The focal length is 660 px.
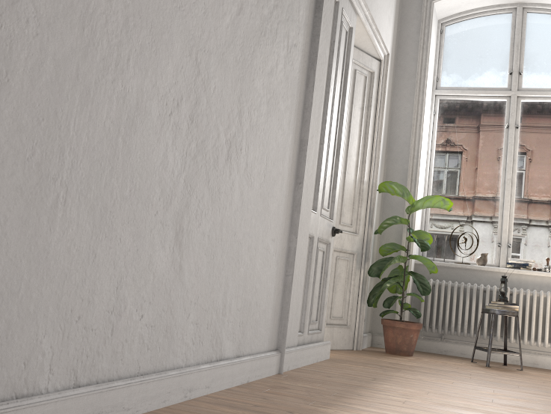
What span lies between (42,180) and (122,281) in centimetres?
58

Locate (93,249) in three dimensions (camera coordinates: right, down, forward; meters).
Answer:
(-0.60, 0.14, 2.22)

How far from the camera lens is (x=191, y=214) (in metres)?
2.87

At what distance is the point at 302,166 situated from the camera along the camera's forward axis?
4208mm

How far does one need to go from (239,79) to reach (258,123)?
343 mm

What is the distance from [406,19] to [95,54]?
18.7 feet

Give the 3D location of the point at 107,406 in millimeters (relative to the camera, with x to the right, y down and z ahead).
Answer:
(-579, 684, 2317)

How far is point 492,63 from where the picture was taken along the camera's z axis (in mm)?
7367

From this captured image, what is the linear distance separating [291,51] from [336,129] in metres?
1.37

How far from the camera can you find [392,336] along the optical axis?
6200 millimetres

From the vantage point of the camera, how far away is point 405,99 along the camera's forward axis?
23.3 ft

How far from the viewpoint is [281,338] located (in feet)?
13.4

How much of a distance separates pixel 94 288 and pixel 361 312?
4.36 m

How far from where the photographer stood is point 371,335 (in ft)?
22.4

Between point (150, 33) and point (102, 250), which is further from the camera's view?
point (150, 33)

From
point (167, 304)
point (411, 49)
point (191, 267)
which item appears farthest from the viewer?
point (411, 49)

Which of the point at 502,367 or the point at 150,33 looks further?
the point at 502,367

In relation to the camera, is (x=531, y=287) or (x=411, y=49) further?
(x=411, y=49)

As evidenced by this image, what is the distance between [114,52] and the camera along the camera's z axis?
7.33ft

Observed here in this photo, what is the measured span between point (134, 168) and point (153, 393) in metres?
0.89

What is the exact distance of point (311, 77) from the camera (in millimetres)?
4271

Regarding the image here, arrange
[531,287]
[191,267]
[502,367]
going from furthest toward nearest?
1. [531,287]
2. [502,367]
3. [191,267]

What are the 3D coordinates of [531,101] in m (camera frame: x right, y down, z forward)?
(2.80, -1.15, 7.17)
